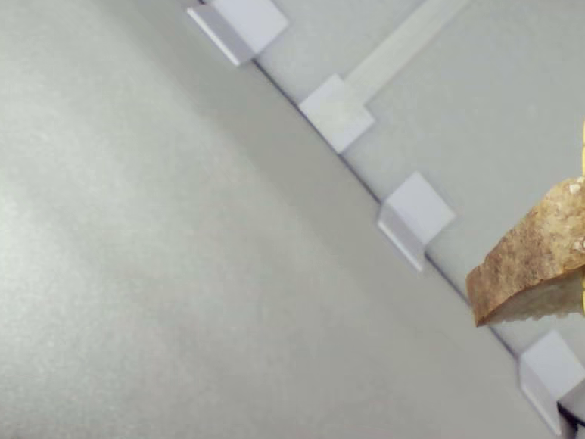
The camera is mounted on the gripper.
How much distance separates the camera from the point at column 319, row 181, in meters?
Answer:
0.623 m.
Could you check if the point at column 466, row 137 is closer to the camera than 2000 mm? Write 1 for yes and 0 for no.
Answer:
1
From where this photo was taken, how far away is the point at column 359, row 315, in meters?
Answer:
0.583 m.
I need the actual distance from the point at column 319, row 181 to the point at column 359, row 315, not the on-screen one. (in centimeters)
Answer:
15.2 cm.
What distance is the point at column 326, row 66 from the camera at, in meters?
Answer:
0.667 m.
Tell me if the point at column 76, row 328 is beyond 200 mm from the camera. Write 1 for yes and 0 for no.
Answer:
1
